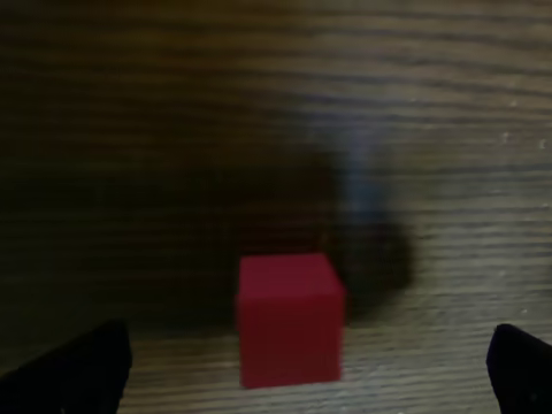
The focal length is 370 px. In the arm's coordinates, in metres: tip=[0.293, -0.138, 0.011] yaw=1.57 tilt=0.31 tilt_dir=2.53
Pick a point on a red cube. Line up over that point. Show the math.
Red cube: pixel (289, 319)
Where the gripper would land: (305, 345)
Error right in the image ~ -0.004 m
Error up in the image ~ 0.011 m
Image right, in the arm's axes = (cos(yaw), sin(yaw)) = (cos(1.57), sin(1.57)) = (0.001, 1.000)
Image up, in the arm's axes = (-sin(yaw), cos(yaw)) = (-1.000, 0.001)
Move = error right * image right + error up * image up = -0.004 * (0.001, 1.000) + 0.011 * (-1.000, 0.001) = (-0.011, -0.004) m
Goal = tip + move = (0.293, -0.138) + (-0.011, -0.004) = (0.282, -0.142) m
Distance to move = sqrt((-0.011)**2 + (-0.004)**2) = 0.012 m
Lined up already (within 0.02 m)? 0.012 < 0.02, so yes
